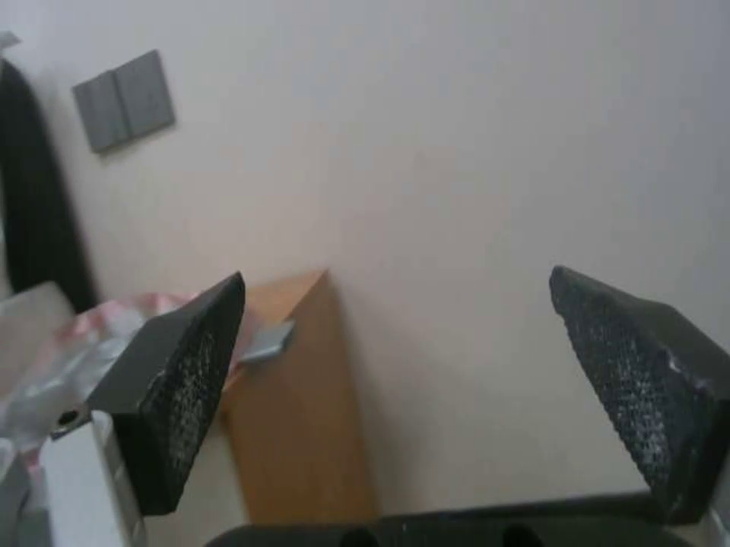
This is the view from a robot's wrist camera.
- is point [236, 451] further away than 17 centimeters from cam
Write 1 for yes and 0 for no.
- 1
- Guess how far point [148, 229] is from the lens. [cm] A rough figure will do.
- The camera is 68 centimeters from point [148, 229].
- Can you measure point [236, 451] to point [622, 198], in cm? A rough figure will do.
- About 58 centimeters.
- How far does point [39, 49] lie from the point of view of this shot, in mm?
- 637 millimeters from the camera.
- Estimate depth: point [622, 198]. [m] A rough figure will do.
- Estimated at 0.54 meters.
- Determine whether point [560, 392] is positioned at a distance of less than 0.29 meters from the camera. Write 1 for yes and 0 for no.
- 0
